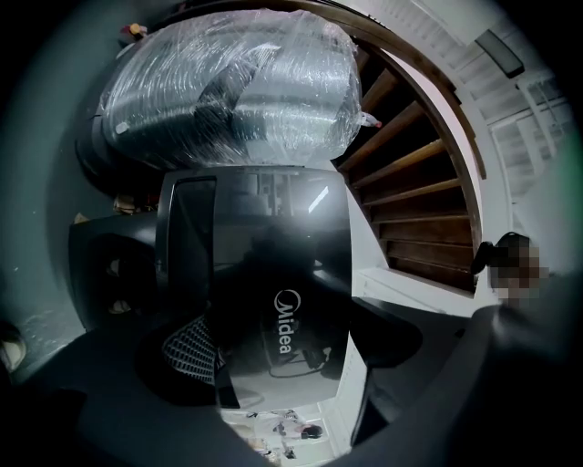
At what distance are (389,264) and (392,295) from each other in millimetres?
426

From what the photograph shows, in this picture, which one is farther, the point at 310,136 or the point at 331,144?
the point at 331,144

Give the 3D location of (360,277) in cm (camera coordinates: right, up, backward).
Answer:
(134.1, -87.0, -240.2)

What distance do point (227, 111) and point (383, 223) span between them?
172.5 centimetres

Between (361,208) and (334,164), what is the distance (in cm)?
65.4

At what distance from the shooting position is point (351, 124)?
0.353m

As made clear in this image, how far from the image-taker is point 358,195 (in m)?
1.617

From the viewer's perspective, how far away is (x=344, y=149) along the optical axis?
1.558ft

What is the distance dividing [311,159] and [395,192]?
1013 millimetres

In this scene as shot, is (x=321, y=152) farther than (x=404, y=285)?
No

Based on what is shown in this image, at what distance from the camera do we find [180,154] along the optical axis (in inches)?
14.49

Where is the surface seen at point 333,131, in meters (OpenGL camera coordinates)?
(0.142, 0.329, -0.380)

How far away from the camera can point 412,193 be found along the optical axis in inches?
37.17

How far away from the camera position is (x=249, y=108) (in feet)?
0.964

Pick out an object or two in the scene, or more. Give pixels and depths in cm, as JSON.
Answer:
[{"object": "wooden staircase", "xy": [411, 181], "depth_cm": 88.9}]

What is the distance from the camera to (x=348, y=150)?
1.317 metres

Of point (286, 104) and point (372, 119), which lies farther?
point (372, 119)

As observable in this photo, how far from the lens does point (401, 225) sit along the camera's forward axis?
4.278 ft
